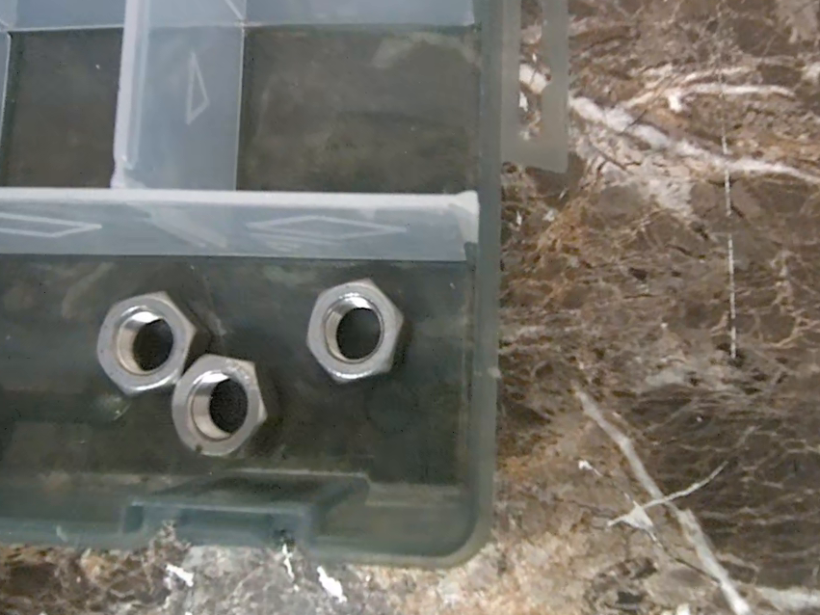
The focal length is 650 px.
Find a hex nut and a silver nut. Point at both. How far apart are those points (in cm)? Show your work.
Hex nut: at (207, 423), depth ~ 17.3 cm
Silver nut: at (355, 327), depth ~ 18.2 cm
Gap in the image plane ~ 4.5 cm
Depth gap = 18.2 - 17.3 = 0.9 cm
Straight-line distance = sqrt(gap in the image plane**2 + depth gap**2) = sqrt(4.5**2 + 0.9**2) = 4.6 cm
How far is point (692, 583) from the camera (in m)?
0.17
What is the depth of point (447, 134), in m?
0.19
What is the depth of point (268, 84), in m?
0.19
